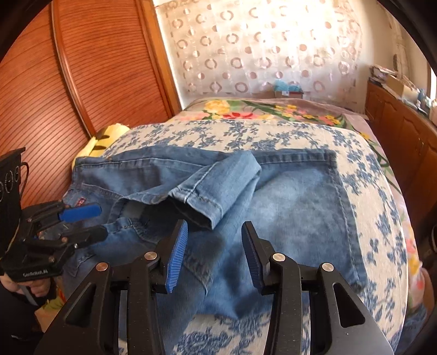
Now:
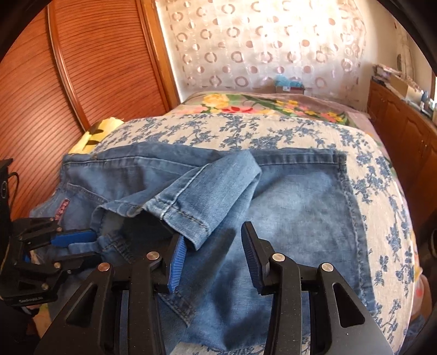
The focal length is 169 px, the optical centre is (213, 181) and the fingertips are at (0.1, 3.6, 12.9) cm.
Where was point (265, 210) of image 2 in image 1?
[265, 199]
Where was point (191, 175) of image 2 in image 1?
[204, 171]
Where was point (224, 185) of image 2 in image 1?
[232, 177]
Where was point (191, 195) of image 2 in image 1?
[207, 185]
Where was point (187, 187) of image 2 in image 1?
[203, 179]
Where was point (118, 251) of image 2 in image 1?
[136, 232]
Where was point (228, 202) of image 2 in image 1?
[235, 191]
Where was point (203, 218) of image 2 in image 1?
[217, 201]
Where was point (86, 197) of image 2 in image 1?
[103, 195]
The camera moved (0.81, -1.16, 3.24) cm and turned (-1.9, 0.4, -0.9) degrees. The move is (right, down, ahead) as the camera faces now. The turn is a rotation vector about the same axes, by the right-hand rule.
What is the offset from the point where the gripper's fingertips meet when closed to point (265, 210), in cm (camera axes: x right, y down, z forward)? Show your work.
Same point in image 1: (265, 199)
Lens distortion: small
Corrected for the turn = (265, 199) rotated by (1.9, -0.4, 0.9) degrees = (263, 194)
Disparity in y = 194 - 210 = -16 px
Pixels from centre = 194 - 181 = 13 px
Depth = (focal length * move down - pixels from centre * move ahead) / disparity = (169 * (-1.16) - 13 * 3.24) / (-16) = (-196.04 - 42.12) / (-16) = -238.16 / (-16) = 14.9 cm
Right of the camera: about 4.7 cm
Down from the camera: about 2.7 cm
Offset = (right, down, depth) - fingertips = (4.7, 2.7, 14.9) - (0.1, 3.6, 12.9) = (4.6, -0.9, 2.0) cm
Between the fingers? no
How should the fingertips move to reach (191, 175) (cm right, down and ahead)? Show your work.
Same point in image 1: (204, 171)
Lens distortion: small
Corrected for the turn = (204, 171) rotated by (1.9, -0.4, 0.9) degrees = (203, 165)
Disparity in x = 203 - 191 = 12 px
Pixels from centre = 203 - 213 = -10 px
Depth = (focal length * move right - pixels from centre * move ahead) / disparity = (169 * 0.81 - (-10) * 3.24) / 12 = (136.89 - (-32.4)) / 12 = 169.29 / 12 = 14.1 cm
Right of the camera = (x - centre x) * depth / focal length = (191 - 213) * 14.1 / 169 = -1.8 cm
Down from the camera = (y - centre y) * depth / focal length = (175 - 181) * 14.1 / 169 = -0.5 cm
Offset = (right, down, depth) - fingertips = (-1.8, -0.5, 14.1) - (0.1, 3.6, 12.9) = (-1.9, -4.1, 1.2) cm
Between the fingers? no
